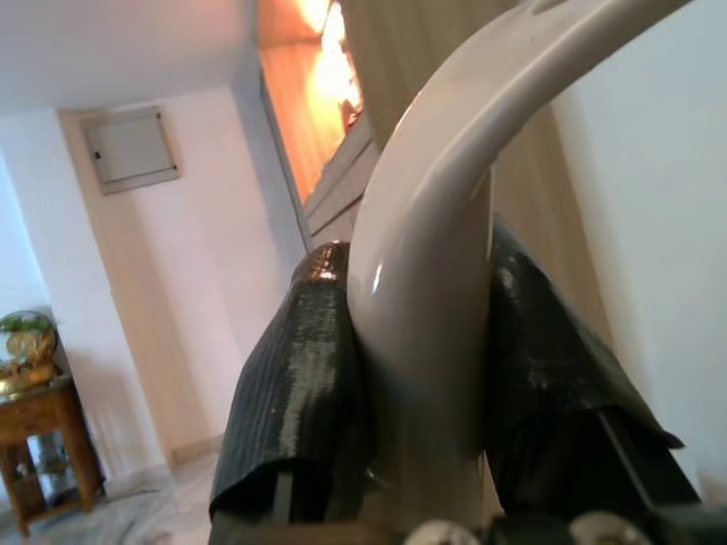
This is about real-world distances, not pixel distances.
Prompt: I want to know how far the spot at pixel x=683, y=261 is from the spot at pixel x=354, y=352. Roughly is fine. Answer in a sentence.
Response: distance from the spot at pixel x=683, y=261 to the spot at pixel x=354, y=352 is roughly 0.98m

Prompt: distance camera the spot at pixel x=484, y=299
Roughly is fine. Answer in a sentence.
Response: In this image, the depth of the spot at pixel x=484, y=299 is roughly 0.06m.

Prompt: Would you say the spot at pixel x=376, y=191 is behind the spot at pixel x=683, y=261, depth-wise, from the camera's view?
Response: no

